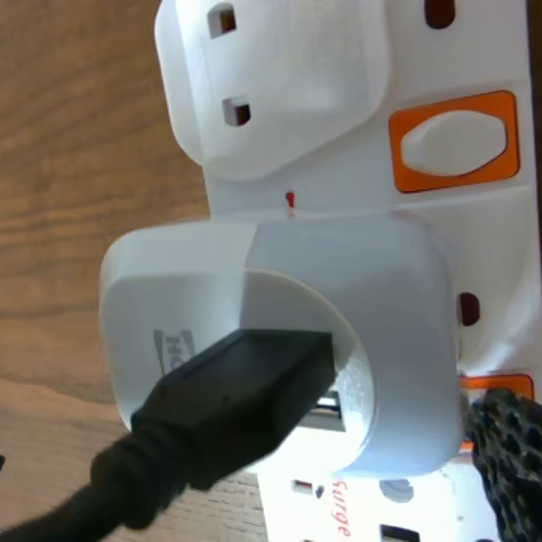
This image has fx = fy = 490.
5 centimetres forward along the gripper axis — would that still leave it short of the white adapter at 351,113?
No.
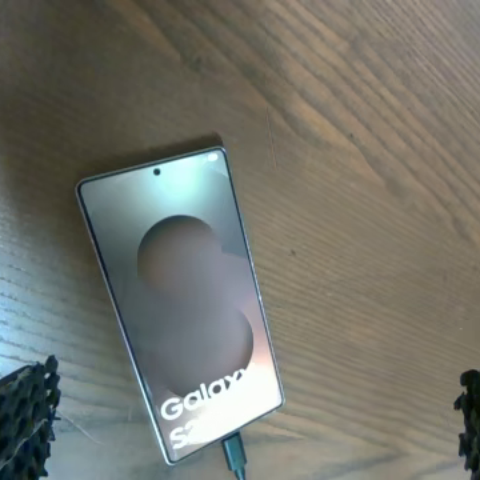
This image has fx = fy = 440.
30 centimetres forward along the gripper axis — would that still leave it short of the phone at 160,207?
No.
